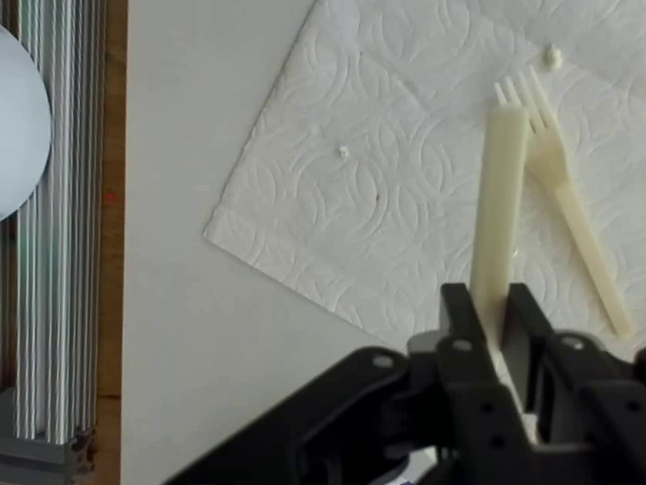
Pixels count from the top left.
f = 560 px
[request] Looking at this photo, what's the depth of the paper towel seen at (367,229) (m)? Digits only.
[reply] 0.314
[request] The spot at pixel (269,45) — depth (m)? Digits only.
[reply] 0.317
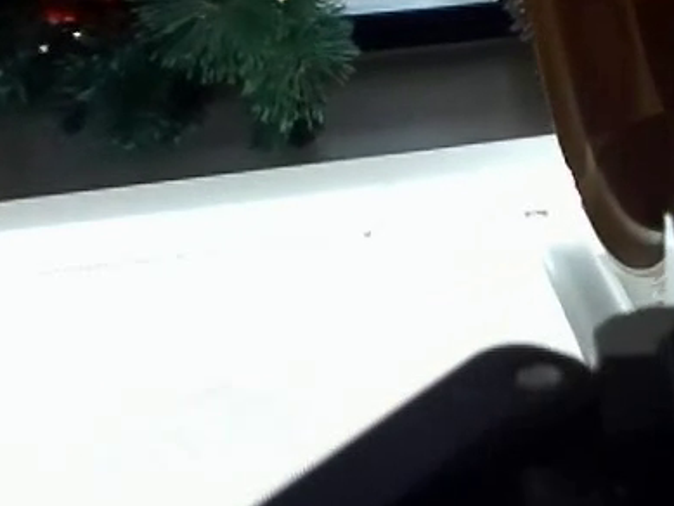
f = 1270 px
[request] Looking at this photo, what's the depth of the spot at pixel (539,186) (m)? Digits only.
[reply] 0.963
[request] The spot at pixel (316,286) — depth (m)? Digits only.
[reply] 0.936
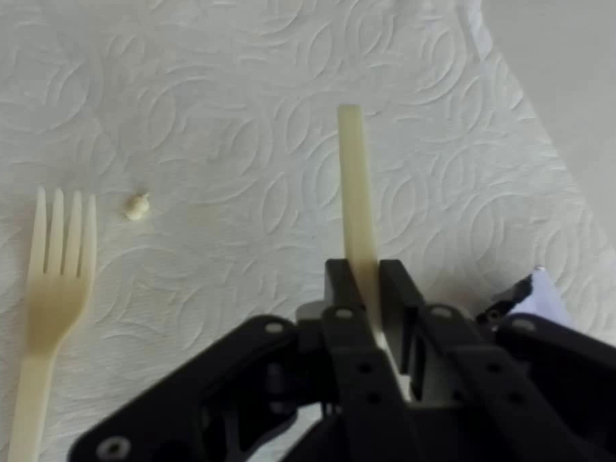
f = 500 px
[request] Looking at this photo, what's the depth of the pale spoon seen at (356,185) (m)? Digits only.
[reply] 0.177
[request] The pale fork seen at (53,292) — depth (m)? Digits only.
[reply] 0.187
